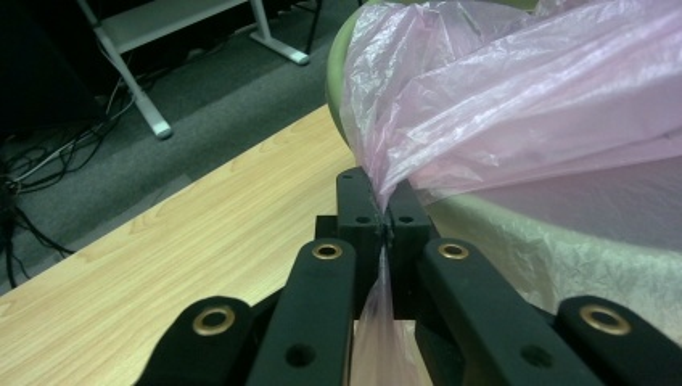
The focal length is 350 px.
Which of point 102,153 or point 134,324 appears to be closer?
point 134,324

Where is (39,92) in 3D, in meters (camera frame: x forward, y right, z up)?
(1.308, -1.140, 0.381)

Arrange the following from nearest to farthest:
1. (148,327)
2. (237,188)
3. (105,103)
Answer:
(148,327)
(237,188)
(105,103)

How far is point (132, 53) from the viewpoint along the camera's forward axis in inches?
67.03

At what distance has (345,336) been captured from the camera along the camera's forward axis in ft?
0.169

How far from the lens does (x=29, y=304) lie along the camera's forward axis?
31.5 centimetres

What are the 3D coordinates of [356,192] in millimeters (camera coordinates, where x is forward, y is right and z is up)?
(96, 4, 0)

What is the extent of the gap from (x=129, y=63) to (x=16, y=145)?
0.616 m

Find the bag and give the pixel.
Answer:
(515, 89)

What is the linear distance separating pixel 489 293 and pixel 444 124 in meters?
0.063

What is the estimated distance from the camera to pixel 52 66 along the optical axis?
1.243 metres

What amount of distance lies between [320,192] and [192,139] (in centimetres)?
131.5

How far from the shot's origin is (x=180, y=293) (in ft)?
1.006

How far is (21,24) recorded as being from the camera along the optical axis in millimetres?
1131

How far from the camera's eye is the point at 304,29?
204.0 centimetres

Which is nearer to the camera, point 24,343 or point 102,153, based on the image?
point 24,343

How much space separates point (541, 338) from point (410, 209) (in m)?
0.042

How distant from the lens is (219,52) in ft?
6.497
